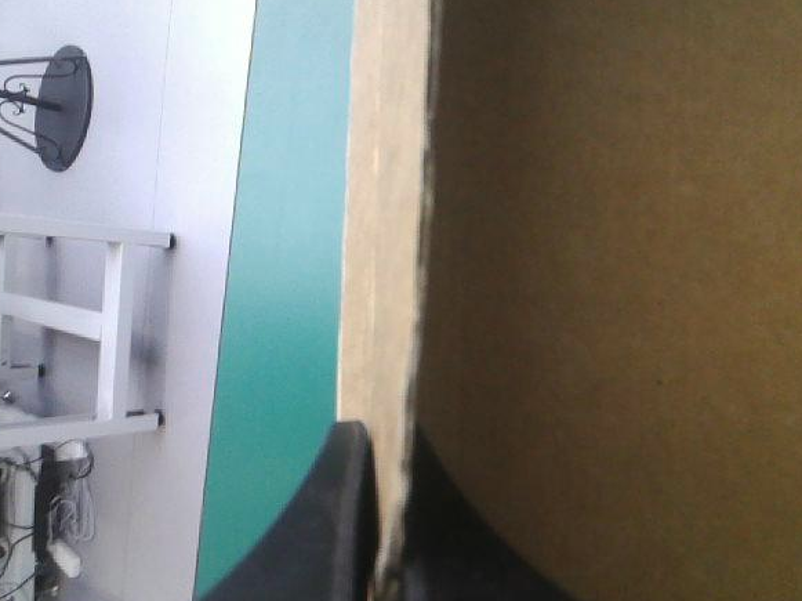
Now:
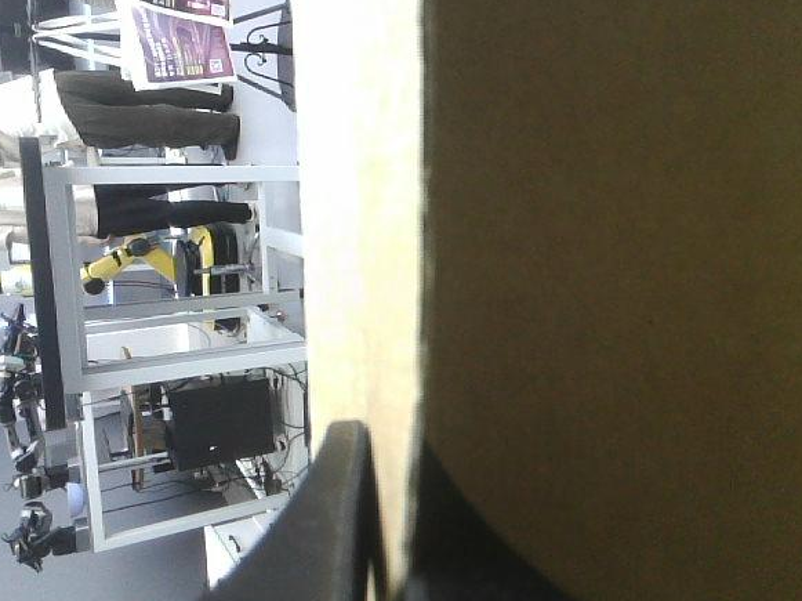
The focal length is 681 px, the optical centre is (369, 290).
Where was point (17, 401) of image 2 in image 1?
out of view
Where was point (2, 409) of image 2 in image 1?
out of view
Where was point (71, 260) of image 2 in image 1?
out of view
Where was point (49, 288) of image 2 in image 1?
out of view
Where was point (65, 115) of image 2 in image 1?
out of view
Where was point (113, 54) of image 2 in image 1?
out of view
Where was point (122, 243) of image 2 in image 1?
out of view
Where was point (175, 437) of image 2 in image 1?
out of view
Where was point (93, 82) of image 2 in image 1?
out of view
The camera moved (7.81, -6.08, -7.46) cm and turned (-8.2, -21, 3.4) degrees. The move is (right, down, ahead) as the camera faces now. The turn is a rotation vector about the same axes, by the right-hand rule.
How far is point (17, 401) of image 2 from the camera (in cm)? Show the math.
Same point in image 1: out of view, so can't triangulate
Estimated depth ≈ 229.8 cm
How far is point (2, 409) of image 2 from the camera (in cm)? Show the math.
Same point in image 1: out of view, so can't triangulate
Estimated depth ≈ 227.1 cm
